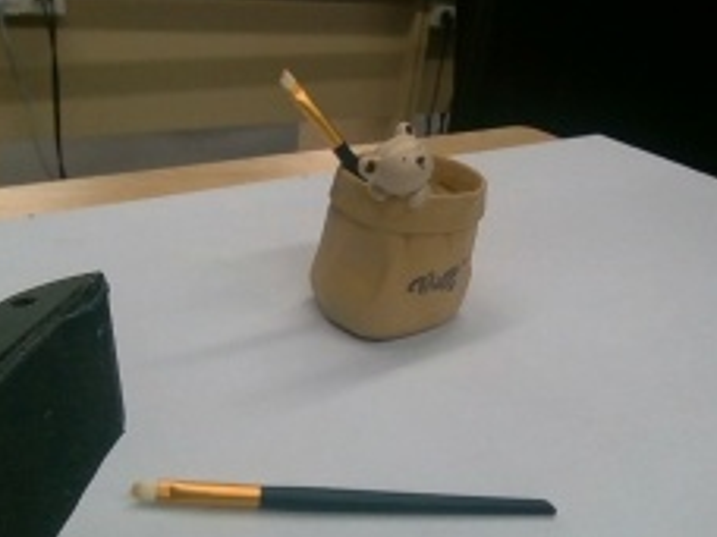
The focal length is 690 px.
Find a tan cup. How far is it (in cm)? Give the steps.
Pixel: (391, 271)
Endpoints: (325, 233), (470, 260)
Apparent size = √((470 - 325)² + (260 - 233)²) = 147 px
Actual size ≈ 7.4 cm
Distance = focal length · actual size / apparent size = 690 · 7.4 / 147 = 34.7 cm
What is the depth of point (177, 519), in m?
0.230
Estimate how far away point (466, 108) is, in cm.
170.1
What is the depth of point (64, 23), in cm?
143.5
